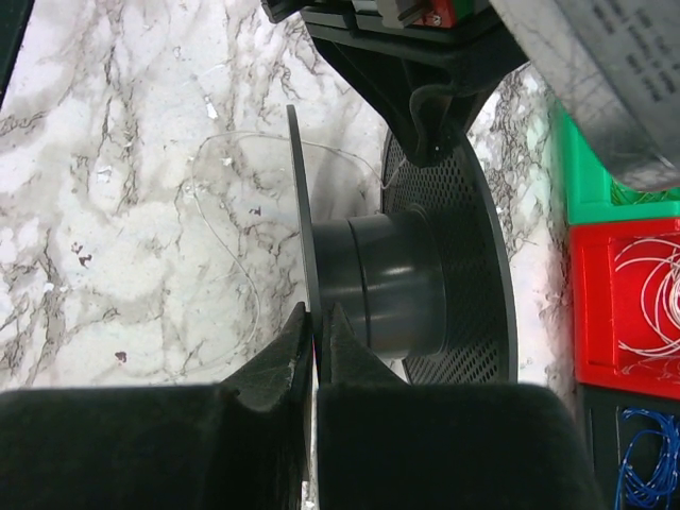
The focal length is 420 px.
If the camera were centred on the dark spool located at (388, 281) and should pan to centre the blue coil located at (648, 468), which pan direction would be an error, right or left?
Left.
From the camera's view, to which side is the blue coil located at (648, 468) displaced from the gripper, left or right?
Right.
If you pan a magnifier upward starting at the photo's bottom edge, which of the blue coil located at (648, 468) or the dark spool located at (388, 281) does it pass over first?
The blue coil.
